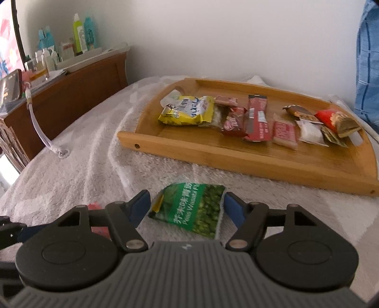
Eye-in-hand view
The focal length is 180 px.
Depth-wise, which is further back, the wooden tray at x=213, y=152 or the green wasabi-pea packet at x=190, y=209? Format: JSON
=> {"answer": "wooden tray"}
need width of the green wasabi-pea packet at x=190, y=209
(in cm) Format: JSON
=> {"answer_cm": 4.1}
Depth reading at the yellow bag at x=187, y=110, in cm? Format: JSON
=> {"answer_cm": 24.4}
